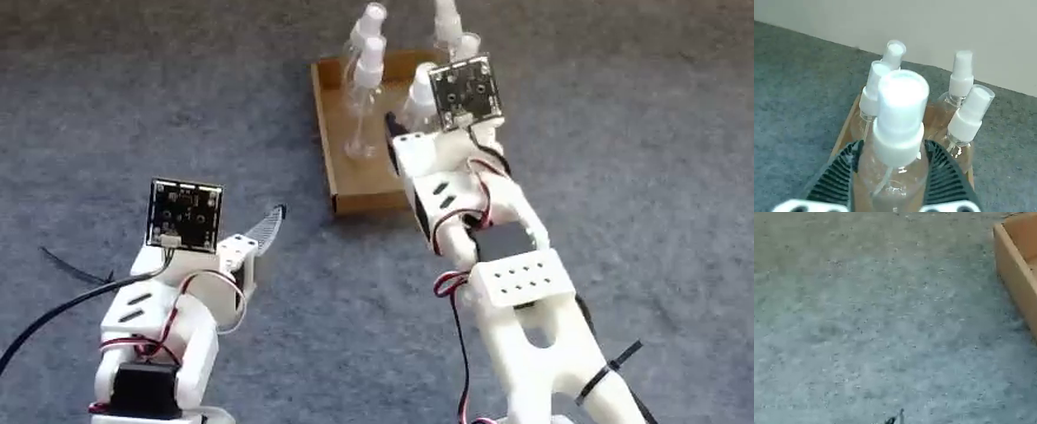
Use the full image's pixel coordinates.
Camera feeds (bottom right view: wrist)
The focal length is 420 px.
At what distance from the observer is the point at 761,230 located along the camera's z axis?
0.42 meters

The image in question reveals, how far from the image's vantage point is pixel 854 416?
0.851 ft

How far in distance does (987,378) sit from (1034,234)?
4.59 inches

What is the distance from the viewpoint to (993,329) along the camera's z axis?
287 mm

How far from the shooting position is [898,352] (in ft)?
0.95

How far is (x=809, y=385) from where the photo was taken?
11.14 inches

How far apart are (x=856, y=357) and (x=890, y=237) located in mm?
133

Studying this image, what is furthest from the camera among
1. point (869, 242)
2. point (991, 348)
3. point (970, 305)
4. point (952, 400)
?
point (869, 242)

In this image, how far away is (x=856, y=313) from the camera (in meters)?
0.32

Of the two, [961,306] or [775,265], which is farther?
[775,265]

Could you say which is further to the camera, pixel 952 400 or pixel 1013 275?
pixel 1013 275

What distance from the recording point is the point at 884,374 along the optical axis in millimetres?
278

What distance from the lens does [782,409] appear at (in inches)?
10.76

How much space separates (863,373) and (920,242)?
13.9 centimetres

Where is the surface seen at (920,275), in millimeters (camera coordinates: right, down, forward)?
(20, -34, 338)

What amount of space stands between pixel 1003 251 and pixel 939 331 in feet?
0.23

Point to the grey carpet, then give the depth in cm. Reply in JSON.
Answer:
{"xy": [760, 308], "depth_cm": 34.5}

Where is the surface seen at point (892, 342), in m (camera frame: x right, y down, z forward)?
(-0.002, 0.018, 0.295)
